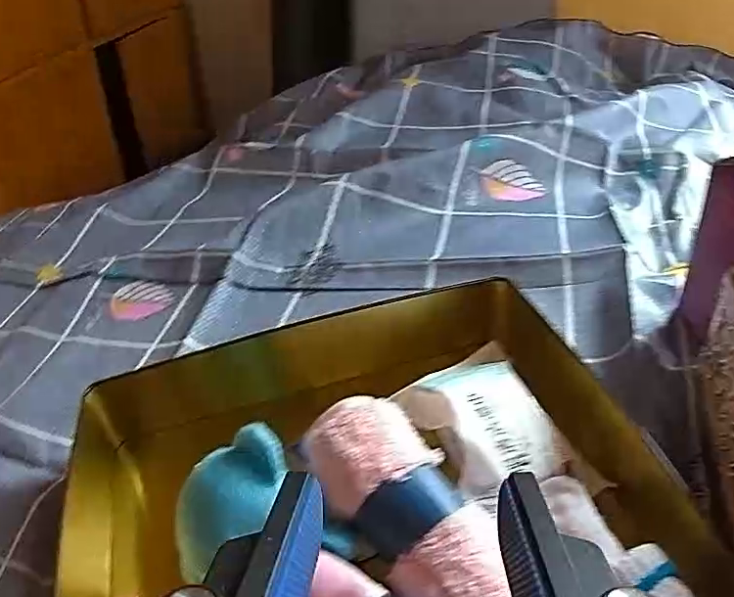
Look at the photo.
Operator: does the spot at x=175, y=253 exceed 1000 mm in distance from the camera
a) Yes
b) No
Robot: b
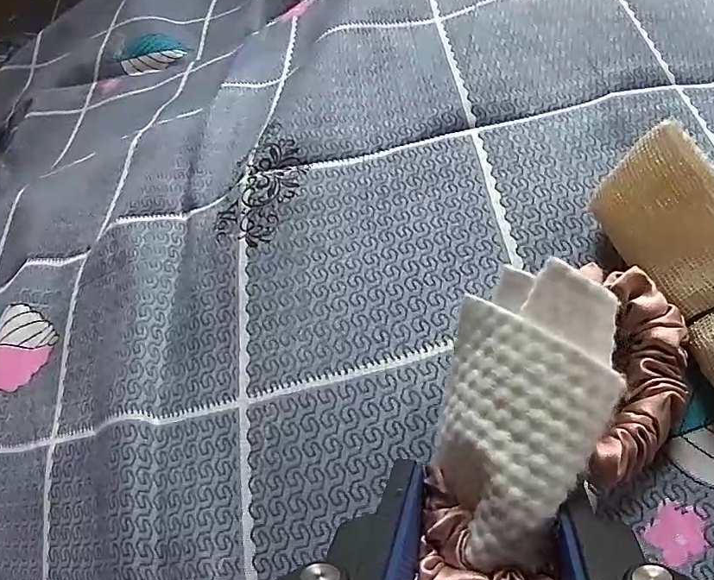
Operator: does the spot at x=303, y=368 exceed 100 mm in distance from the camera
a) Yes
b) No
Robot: a
